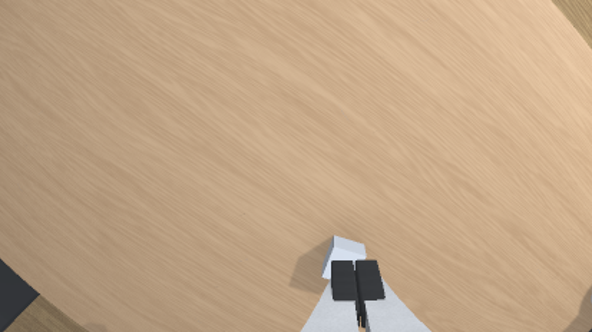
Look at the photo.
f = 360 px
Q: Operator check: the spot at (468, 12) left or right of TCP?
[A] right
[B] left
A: A
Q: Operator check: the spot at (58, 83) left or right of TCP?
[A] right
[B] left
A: B
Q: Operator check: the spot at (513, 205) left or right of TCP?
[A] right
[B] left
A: A
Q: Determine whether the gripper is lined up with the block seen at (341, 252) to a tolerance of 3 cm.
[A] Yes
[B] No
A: B
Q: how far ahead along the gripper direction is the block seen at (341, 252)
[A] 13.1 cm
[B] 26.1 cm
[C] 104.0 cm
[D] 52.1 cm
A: A
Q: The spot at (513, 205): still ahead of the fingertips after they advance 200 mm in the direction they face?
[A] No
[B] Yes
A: A
